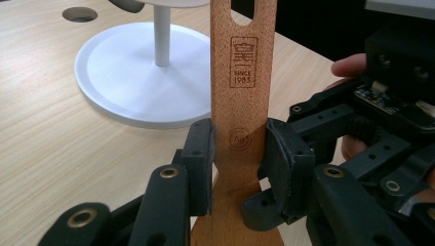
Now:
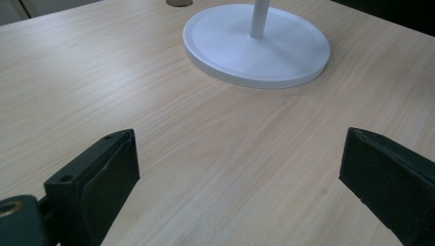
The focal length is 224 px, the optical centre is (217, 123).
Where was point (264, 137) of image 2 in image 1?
hidden
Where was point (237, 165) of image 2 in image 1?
hidden
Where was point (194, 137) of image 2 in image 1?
[75, 201]
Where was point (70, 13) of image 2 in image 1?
out of view
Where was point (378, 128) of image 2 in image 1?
hidden
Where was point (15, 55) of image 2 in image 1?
out of view
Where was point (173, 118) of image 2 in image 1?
[53, 177]
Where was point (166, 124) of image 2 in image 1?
[42, 187]
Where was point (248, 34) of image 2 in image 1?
[153, 61]
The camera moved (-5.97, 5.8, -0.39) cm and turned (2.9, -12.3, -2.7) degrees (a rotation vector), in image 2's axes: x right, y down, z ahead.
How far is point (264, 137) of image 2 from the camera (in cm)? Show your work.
Match in image 1: hidden, so can't triangulate
Estimated depth ≈ 21.5 cm
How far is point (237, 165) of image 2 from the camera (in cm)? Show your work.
Match in image 1: hidden, so can't triangulate
Estimated depth ≈ 19.3 cm
